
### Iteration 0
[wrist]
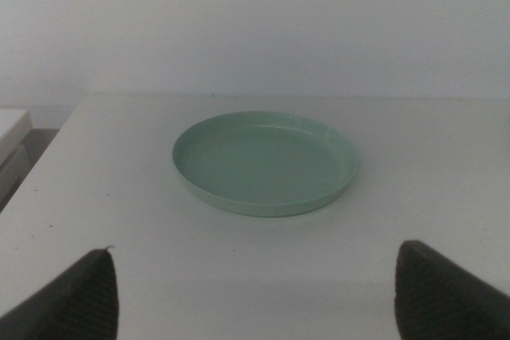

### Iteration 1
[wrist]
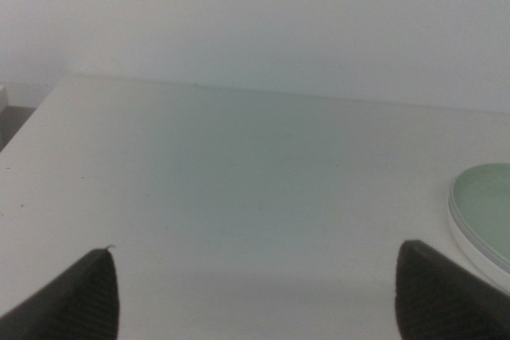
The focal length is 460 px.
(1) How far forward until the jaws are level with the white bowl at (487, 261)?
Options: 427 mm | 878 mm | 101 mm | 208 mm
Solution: 208 mm
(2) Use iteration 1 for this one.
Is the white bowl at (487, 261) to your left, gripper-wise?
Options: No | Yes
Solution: No
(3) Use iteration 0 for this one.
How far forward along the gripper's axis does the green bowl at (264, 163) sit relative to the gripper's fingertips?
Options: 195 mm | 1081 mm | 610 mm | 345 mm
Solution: 345 mm
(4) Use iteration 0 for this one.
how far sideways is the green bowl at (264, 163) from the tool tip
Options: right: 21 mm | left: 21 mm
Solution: right: 21 mm
